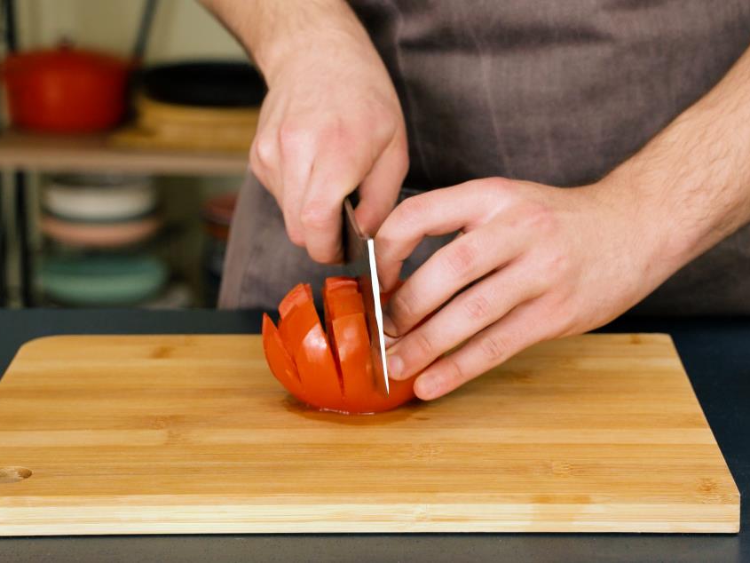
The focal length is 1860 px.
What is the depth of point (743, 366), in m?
1.069
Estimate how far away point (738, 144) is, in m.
1.011
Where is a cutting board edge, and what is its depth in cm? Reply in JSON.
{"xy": [322, 523], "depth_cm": 91.3}
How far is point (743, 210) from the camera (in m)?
1.023
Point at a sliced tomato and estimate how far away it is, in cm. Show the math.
Location: (329, 352)
Edges: (287, 296), (375, 410)
Span in the image = √((375 − 287)² + (410 − 296)²) = 144 px
True span ≈ 7.7 cm
Distance from the camera = focal length × true span ÷ span in the image = 1860 × 7.7 ÷ 144 = 99.5 cm
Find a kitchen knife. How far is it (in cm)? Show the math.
Location: (369, 289)
Edges: (349, 197), (387, 394)
Span in the image = √((387 − 349)² + (394 − 197)²) = 201 px
True span ≈ 10.4 cm
Distance from the camera = focal length × true span ÷ span in the image = 1860 × 10.4 ÷ 201 = 96.2 cm
